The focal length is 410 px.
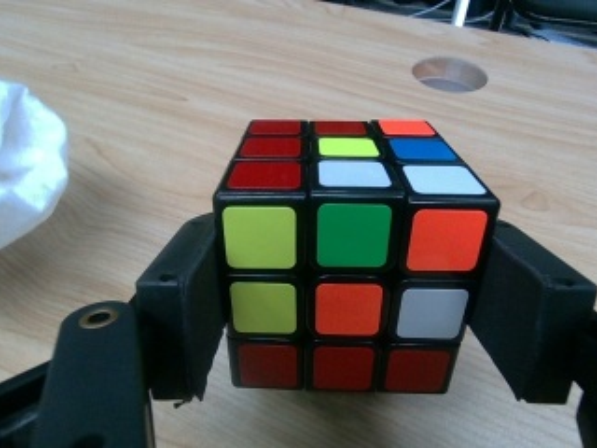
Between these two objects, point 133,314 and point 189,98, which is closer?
point 133,314

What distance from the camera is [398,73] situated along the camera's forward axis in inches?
10.69

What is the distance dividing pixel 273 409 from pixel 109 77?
24.6 cm

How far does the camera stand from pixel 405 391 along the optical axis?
0.10 m

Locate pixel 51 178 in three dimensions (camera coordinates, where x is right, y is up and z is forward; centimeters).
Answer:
(-7.8, 1.5, 12.9)

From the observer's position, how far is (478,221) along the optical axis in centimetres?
7.7

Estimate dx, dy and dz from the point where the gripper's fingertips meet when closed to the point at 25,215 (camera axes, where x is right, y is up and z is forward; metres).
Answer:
(-0.091, 0.009, 0.008)

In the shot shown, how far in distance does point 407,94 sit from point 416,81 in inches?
0.74

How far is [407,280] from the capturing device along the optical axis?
0.08 m

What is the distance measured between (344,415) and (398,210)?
7.8 cm

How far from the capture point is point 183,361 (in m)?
0.07

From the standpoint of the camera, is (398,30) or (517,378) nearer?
(517,378)

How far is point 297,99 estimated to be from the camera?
0.822ft

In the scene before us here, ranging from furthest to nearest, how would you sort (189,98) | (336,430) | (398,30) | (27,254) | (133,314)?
1. (398,30)
2. (189,98)
3. (27,254)
4. (336,430)
5. (133,314)

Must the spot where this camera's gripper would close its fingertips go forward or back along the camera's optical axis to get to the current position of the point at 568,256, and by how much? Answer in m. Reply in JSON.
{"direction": "forward", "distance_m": 0.052}

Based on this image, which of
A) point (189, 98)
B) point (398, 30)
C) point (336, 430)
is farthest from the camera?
point (398, 30)

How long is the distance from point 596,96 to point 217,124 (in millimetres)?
236

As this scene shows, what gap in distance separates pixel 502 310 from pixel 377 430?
0.07 m

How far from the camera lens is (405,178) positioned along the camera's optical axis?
0.08m

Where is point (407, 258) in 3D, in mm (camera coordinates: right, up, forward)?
(22, -7, 81)

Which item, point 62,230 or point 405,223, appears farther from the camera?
point 62,230

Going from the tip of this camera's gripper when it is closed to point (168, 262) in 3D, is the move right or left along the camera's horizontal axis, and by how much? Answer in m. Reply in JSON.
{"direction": "left", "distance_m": 0.033}

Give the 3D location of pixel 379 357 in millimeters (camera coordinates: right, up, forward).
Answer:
(19, -31, 93)

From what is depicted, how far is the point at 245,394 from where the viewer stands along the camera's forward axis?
0.13 metres

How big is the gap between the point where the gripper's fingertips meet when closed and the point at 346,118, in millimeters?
141

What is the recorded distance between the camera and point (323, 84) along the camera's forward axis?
0.26 meters

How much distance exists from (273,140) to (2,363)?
0.12 m
